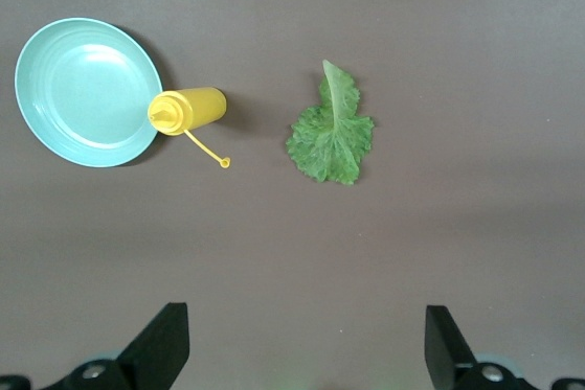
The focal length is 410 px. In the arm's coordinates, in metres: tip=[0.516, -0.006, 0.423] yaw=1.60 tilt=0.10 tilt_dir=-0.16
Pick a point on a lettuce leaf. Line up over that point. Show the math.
Lettuce leaf: pixel (329, 144)
Going straight down, the gripper lands at: (331, 148)
Offset right in the picture ~ -0.004 m
Offset up in the picture ~ 0.005 m
Picture right, in the arm's axes = (cos(yaw), sin(yaw)) = (cos(1.60), sin(1.60)) = (-0.029, 1.000)
Picture up, in the arm's axes = (-sin(yaw), cos(yaw)) = (-1.000, -0.029)
Move = offset right * picture right + offset up * picture up = -0.004 * (-0.029, 1.000) + 0.005 * (-1.000, -0.029) = (-0.005, -0.004) m
Goal = tip + move = (0.516, -0.006) + (-0.005, -0.004) = (0.511, -0.010) m
Distance to move = sqrt((-0.005)**2 + (-0.004)**2) = 0.006 m
Lined up to begin with (within 0.02 m)? 0.006 < 0.02, so yes
